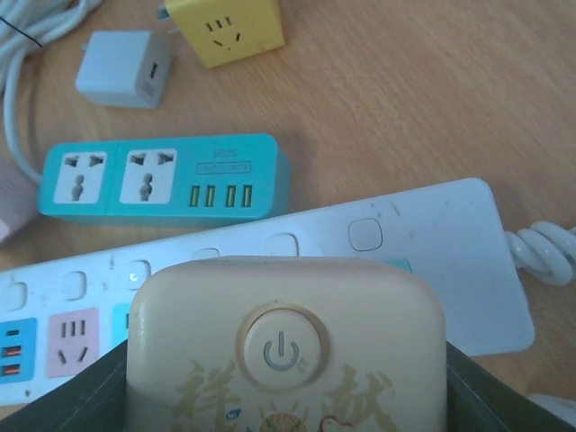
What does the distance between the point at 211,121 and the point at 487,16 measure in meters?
0.187

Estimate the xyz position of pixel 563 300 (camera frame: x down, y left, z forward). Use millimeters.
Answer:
(42, -135, 170)

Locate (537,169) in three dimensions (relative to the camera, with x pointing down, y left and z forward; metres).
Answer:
(-0.023, -0.135, 0.187)

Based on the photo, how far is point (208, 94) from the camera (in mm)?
250

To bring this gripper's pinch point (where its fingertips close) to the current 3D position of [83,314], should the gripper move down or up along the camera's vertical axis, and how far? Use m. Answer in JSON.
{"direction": "down", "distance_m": 0.023}

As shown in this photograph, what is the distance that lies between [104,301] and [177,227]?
0.189 feet

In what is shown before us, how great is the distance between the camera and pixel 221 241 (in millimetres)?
188

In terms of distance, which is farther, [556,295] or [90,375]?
[556,295]

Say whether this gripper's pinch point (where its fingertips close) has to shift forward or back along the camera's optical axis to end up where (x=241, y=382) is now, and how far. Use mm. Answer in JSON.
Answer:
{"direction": "back", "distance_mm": 38}

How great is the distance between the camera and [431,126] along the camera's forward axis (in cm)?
20.7

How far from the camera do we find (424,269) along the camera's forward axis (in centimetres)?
16.1

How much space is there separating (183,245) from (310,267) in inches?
5.60

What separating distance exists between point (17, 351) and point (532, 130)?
316 mm

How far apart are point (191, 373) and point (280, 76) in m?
0.216

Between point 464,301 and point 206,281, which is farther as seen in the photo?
point 464,301

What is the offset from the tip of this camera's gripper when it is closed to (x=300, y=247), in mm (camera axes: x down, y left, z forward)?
(-17, -7, 81)

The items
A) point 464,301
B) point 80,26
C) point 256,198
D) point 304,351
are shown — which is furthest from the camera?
point 80,26

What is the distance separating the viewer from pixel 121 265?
19.8cm

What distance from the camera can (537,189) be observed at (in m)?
0.185

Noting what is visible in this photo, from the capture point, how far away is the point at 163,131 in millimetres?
251

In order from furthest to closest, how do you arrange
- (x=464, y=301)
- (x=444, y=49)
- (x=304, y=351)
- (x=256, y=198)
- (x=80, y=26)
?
(x=80, y=26)
(x=444, y=49)
(x=256, y=198)
(x=464, y=301)
(x=304, y=351)

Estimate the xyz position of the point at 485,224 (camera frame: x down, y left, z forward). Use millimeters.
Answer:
(5, -90, 159)

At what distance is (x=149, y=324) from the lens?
0.196 ft

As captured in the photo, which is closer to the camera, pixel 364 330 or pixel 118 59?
pixel 364 330

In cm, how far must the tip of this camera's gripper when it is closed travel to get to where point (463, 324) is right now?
9.6

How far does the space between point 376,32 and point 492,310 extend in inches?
7.14

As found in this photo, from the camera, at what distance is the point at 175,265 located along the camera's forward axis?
6.5 cm
